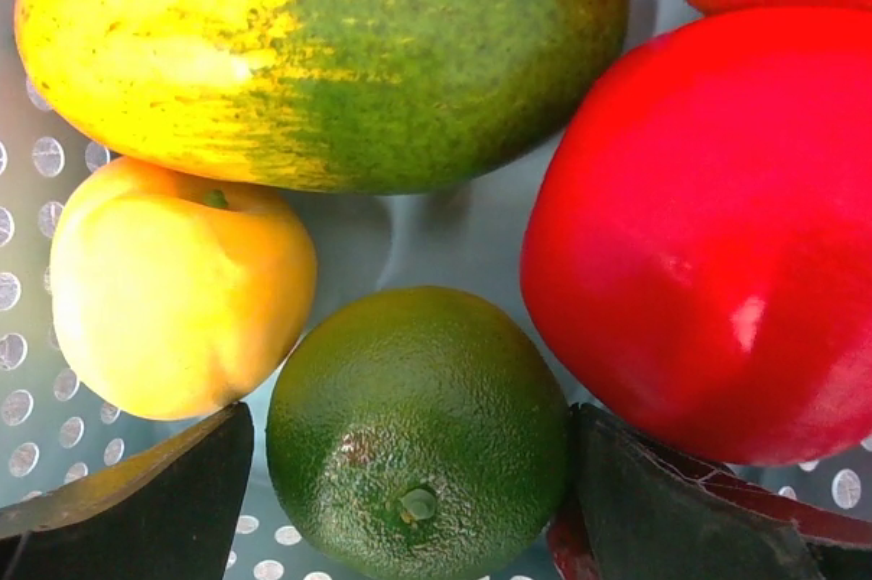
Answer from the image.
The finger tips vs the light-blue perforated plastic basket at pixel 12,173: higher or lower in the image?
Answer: lower
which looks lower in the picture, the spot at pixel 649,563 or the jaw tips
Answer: the spot at pixel 649,563
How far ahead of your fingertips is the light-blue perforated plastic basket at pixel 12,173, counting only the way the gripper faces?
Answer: 1.3 inches
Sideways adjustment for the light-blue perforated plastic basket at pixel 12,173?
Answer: 3.6 inches left
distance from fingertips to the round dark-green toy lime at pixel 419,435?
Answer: 1.4 inches
